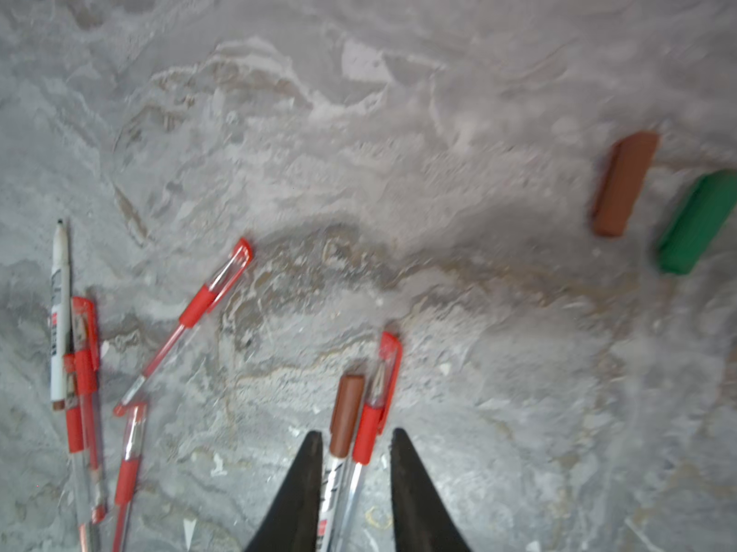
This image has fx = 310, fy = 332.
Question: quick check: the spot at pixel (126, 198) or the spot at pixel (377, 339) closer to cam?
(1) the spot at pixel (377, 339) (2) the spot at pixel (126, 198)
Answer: (1)

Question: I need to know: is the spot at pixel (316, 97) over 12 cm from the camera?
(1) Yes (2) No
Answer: (1)

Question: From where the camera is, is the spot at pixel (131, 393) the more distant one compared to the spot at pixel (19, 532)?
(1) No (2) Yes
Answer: (1)

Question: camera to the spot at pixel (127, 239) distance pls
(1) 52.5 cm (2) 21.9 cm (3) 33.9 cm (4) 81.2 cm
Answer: (2)

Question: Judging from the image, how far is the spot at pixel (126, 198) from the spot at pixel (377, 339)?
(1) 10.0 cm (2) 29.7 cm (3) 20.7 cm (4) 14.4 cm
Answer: (3)

